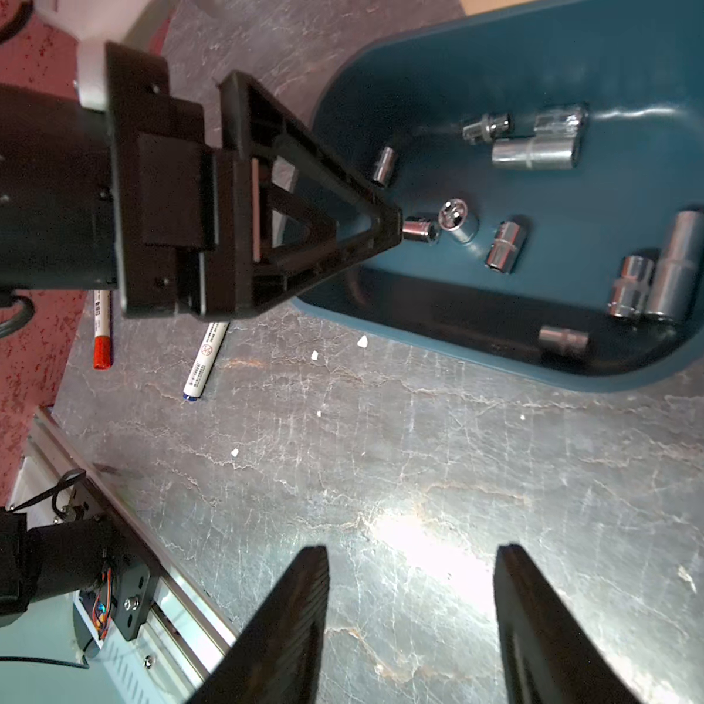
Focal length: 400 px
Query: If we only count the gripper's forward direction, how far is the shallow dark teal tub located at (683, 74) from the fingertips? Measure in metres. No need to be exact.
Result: 0.16 m.
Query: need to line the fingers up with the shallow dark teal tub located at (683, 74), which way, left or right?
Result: Right.
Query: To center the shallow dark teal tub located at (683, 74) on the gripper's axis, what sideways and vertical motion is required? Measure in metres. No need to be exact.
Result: Right by 0.13 m, then up by 0.11 m.
